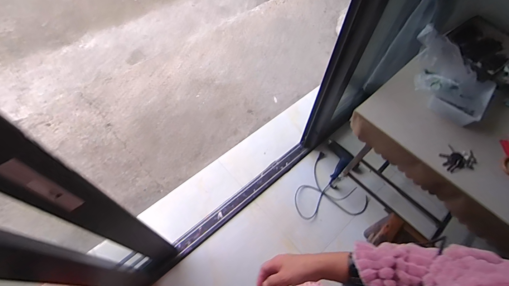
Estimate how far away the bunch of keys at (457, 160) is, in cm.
92.6
